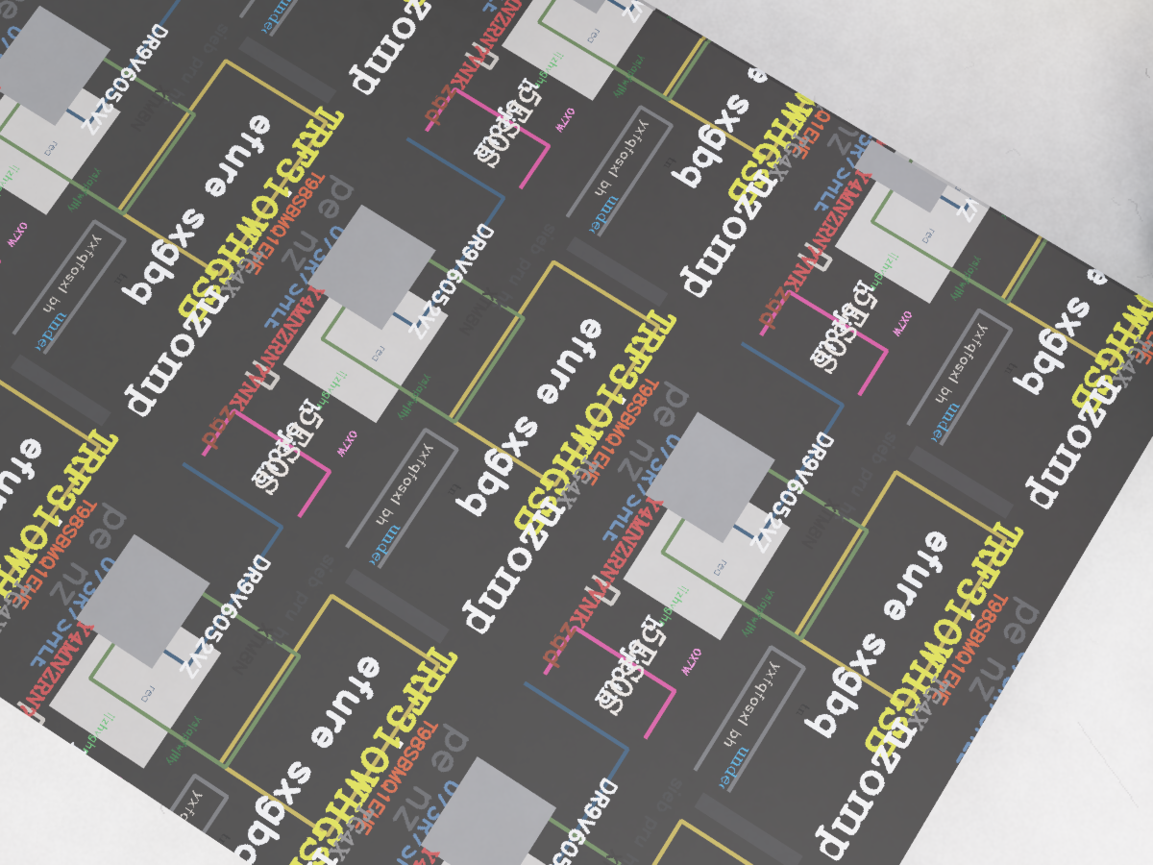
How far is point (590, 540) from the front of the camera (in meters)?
0.331

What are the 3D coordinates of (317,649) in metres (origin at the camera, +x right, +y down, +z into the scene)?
(-0.041, 0.035, 0.327)

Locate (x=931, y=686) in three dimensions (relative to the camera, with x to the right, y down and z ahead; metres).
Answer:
(0.057, 0.041, 0.326)

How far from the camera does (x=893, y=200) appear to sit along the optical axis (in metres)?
0.343

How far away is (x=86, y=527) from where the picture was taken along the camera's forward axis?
0.331m

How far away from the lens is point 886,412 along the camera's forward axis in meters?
0.335

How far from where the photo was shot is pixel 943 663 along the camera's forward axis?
1.072 feet

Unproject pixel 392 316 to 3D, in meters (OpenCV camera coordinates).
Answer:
(-0.031, -0.019, 0.338)

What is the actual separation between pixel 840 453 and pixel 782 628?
3.0 cm

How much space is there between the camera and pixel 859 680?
12.84 inches

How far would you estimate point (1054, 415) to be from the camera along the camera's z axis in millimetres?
335

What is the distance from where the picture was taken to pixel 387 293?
0.339m

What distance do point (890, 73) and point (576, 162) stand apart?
2.75 inches

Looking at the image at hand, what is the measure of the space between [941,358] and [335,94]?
4.38 inches

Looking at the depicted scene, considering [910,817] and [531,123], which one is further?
[531,123]

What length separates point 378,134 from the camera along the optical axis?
0.345m

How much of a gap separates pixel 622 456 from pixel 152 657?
82 mm

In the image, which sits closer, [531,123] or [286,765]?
[286,765]

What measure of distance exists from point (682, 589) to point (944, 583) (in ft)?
0.139

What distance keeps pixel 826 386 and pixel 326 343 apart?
0.083 meters
